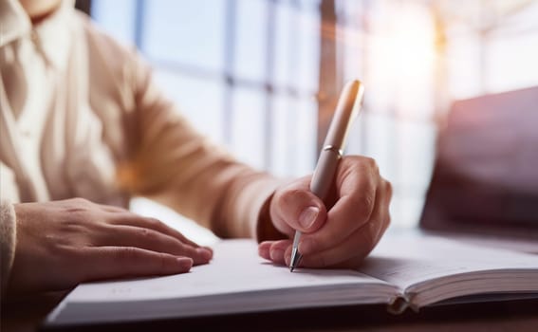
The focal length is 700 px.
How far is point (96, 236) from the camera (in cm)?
39.6
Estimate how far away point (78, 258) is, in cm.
37.4
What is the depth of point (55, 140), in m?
0.59
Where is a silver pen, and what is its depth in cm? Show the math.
Location: (331, 150)
Opposite edges: (289, 269), (356, 80)
Size in the image = sqrt((356 - 289)^2 + (269 - 80)^2) = 201 px
Physical size ≈ 13.2 cm
Depth = focal length * physical size / size in the image = 700 * 13.2 / 201 = 46.0 cm
